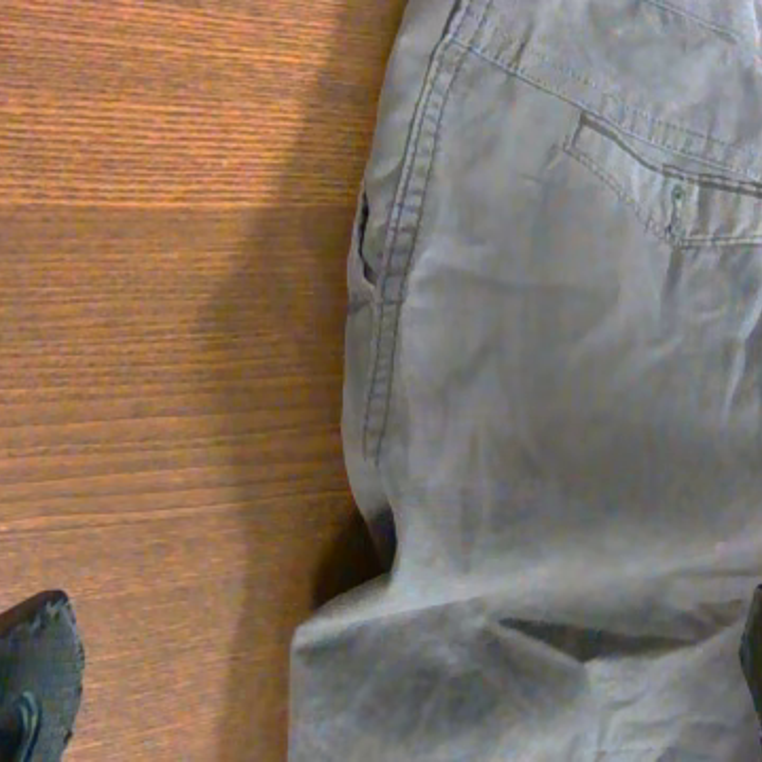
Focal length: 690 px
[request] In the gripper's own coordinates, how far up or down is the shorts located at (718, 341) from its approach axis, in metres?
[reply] 0.044 metres down.
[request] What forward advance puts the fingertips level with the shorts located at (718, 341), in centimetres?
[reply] 20.6 centimetres.
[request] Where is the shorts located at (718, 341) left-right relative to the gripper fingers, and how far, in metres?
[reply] 0.132 metres right.
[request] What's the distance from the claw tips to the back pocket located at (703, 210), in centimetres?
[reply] 26.1 centimetres.
